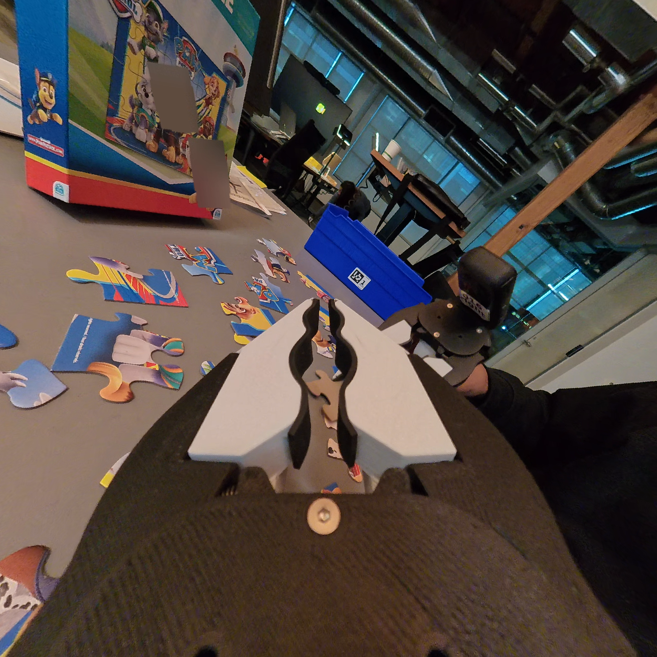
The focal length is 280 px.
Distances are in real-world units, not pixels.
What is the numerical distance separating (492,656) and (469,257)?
0.791 feet

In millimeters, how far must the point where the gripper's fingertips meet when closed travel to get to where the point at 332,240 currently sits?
442

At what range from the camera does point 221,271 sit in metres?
0.301

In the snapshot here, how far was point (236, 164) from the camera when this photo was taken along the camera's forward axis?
736mm

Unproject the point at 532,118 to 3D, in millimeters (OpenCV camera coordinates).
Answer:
(2651, -2722, 3574)

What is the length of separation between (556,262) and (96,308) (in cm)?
650.4

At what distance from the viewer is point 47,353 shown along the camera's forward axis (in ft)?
0.453

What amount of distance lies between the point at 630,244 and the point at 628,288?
628 mm

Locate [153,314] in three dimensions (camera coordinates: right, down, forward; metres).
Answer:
(-0.127, -0.010, 0.200)

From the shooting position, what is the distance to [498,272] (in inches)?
8.59

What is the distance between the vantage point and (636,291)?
2.768 m

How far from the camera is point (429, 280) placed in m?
2.660

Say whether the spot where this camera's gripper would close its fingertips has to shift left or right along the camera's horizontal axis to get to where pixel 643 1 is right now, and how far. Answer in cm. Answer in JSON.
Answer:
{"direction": "right", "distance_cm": 179.8}

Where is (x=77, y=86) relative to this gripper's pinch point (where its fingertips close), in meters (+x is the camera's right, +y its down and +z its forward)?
(-0.164, -0.144, 0.027)

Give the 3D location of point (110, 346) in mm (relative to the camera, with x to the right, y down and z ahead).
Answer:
(-127, 10, 161)

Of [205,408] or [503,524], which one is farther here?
[205,408]

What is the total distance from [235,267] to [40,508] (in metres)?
0.270

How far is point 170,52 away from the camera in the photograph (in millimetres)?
224

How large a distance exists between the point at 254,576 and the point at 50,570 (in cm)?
10.5

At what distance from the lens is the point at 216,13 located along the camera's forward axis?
0.801 ft

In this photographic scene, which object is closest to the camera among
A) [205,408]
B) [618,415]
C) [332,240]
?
[205,408]

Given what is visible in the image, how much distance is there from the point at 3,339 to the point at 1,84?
31.1cm

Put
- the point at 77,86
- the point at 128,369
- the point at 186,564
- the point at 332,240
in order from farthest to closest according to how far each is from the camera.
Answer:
the point at 332,240 → the point at 77,86 → the point at 128,369 → the point at 186,564

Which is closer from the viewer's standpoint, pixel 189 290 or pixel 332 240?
pixel 189 290

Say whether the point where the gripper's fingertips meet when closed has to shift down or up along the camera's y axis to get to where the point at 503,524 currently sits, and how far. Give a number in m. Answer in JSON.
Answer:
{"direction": "down", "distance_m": 0.052}

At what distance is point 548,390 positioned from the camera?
260.5cm

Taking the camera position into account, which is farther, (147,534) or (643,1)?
(643,1)
